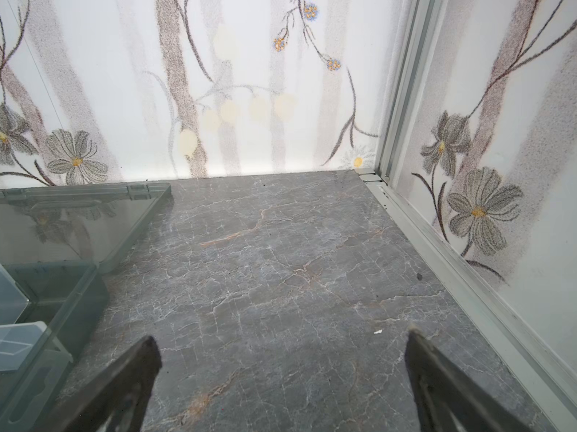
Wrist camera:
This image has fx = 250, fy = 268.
Give the lateral move that would center the gripper on the lid at pixel (50, 223). Report lengths in cm. 32.1 cm left
How far forward along the approach axis does the lid at pixel (50, 223) sit relative to the gripper's fingertips in cm? 24.6 cm
